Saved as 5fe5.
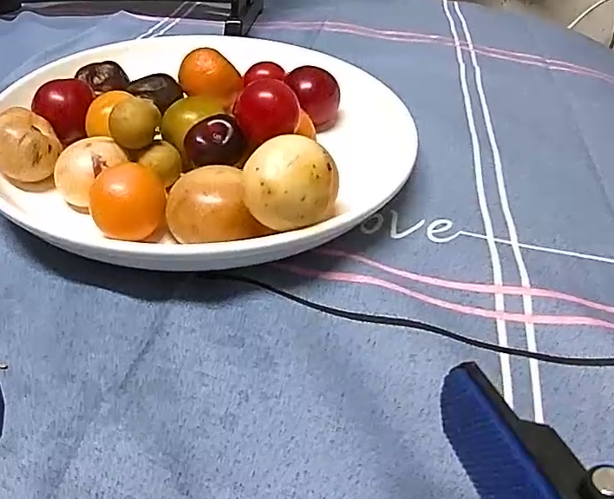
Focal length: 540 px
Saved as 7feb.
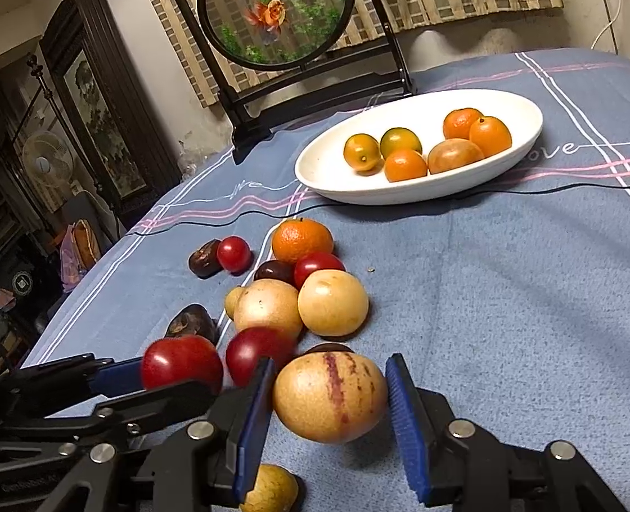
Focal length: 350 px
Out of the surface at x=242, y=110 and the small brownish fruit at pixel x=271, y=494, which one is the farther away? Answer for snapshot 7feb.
the surface at x=242, y=110
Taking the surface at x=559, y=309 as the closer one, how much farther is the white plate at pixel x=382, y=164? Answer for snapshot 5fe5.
5.7 cm
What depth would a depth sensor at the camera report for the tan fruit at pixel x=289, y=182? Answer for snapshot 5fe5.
20.1 cm
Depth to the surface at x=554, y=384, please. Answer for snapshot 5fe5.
19.6 cm
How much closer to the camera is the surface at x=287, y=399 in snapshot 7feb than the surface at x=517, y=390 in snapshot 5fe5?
9.0 cm
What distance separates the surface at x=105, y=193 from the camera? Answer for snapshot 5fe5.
22.3 cm
